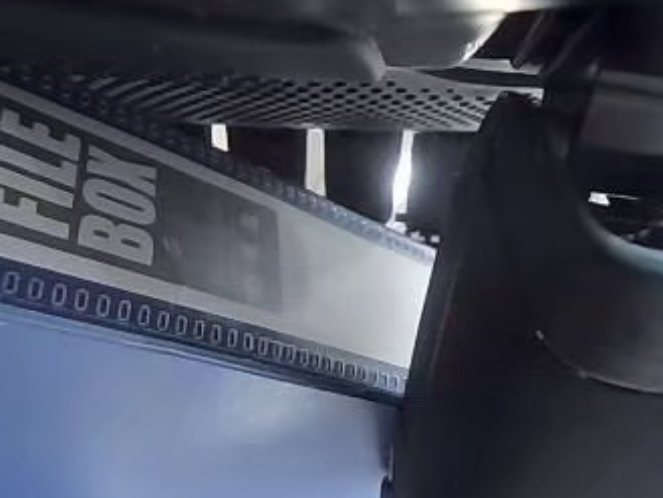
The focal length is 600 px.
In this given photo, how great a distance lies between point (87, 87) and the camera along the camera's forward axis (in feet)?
0.32

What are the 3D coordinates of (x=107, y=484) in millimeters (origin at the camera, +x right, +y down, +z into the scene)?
(-36, 38, 96)

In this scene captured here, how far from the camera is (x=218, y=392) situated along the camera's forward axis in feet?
0.27

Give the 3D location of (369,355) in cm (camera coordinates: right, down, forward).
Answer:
(0.6, 1.7, 9.2)

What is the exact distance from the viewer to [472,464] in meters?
0.06

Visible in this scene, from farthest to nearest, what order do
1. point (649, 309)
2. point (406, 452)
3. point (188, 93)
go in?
point (188, 93), point (406, 452), point (649, 309)

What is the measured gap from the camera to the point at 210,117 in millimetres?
101

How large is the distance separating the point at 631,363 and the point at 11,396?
0.08 meters

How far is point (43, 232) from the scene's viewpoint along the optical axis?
0.08 metres

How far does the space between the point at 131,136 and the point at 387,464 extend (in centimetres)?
6.5

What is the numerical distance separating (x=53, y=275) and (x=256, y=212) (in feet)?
0.12

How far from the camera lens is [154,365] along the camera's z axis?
3.12 inches

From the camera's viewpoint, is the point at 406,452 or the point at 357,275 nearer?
the point at 406,452

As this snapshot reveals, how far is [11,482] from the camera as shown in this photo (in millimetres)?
95

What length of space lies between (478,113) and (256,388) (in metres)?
0.05

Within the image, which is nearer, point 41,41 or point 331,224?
point 41,41

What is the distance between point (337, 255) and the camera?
4.18 inches

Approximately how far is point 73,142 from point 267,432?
0.05m

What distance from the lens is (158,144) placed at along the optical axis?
100mm

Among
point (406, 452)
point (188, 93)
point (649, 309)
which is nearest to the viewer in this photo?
point (649, 309)

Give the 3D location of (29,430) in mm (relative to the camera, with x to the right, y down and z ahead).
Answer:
(-43, 26, 87)

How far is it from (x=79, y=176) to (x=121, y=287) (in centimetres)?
1.8

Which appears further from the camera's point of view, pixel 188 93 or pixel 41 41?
pixel 188 93
